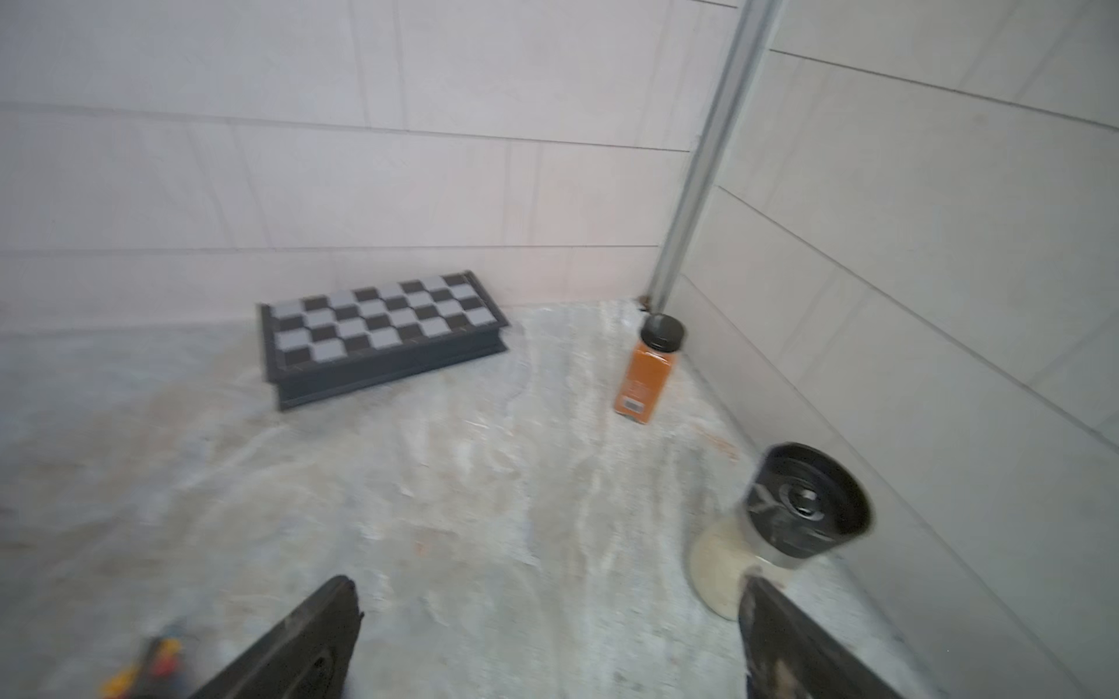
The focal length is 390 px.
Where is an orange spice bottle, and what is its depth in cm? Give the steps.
Pixel: (662, 331)
Opposite edges: (631, 417), (669, 315)
Apparent span = √((669 - 631)² + (417 - 315)²) = 109 px
Actual span ≈ 11.1 cm
Depth = focal length × actual span / apparent span = 390 × 11.1 / 109 = 39.7 cm
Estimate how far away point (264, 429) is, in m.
0.370
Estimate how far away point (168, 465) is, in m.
0.334
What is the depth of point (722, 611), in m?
0.295
